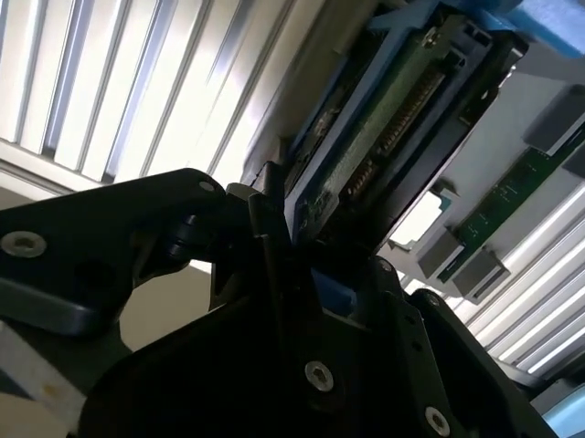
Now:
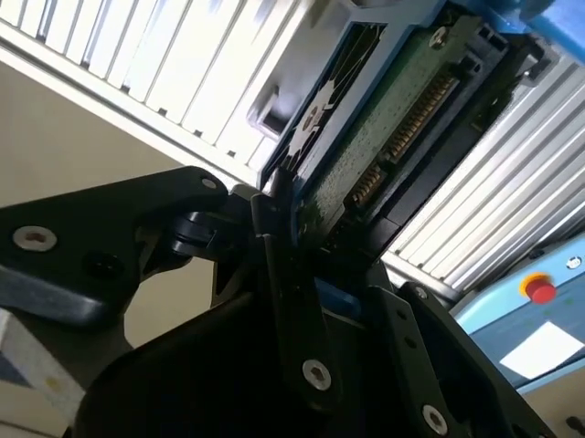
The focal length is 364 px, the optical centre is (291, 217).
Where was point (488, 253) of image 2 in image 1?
[579, 333]
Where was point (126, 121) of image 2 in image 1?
hidden
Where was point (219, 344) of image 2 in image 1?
on the gripper
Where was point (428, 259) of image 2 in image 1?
[492, 344]
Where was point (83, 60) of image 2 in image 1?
out of view
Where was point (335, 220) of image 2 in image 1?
moved
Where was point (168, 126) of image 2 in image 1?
hidden
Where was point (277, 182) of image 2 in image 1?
moved
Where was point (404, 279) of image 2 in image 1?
hidden
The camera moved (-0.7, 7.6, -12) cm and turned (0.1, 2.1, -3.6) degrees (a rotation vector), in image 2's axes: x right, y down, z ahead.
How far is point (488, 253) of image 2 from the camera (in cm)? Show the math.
In image 1: (579, 333)
Lens distortion: small
With the camera's turn undone = (579, 333) rotated by (-0.1, -2.1, 3.6) degrees = (551, 348)
Disparity in y = 348 − 253 = 95 px
Pixels from centre = 348 − 217 = 131 px
Depth = (focal length × move down − pixels from centre × move ahead) / disparity = (364 × 7.6 − 131 × (-12)) / 95 = (2766.4 − (-1572)) / 95 = 4338.4 / 95 = 45.7 cm
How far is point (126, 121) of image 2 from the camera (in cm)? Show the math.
In image 1: hidden, so can't triangulate
Estimated depth ≈ 37.4 cm
